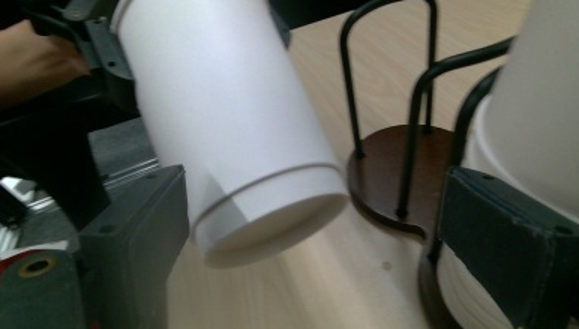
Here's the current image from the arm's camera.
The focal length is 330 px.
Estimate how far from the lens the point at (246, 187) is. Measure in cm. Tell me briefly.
About 10.3 cm.
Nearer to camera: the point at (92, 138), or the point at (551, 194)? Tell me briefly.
Should be the point at (551, 194).
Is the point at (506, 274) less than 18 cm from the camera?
Yes
